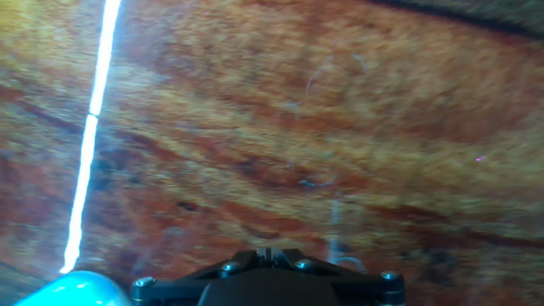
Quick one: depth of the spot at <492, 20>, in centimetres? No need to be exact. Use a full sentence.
The spot at <492, 20> has a depth from the camera of 29 centimetres.
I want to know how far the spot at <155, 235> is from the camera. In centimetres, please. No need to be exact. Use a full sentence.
The spot at <155, 235> is at a depth of 38 centimetres.
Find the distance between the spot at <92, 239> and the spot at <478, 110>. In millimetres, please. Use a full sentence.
The distance from the spot at <92, 239> to the spot at <478, 110> is 382 millimetres.
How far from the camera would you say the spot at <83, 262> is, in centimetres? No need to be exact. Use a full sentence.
The camera is separated from the spot at <83, 262> by 41 centimetres.
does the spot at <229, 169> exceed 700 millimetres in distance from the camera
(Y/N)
N
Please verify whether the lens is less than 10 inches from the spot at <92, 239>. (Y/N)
N
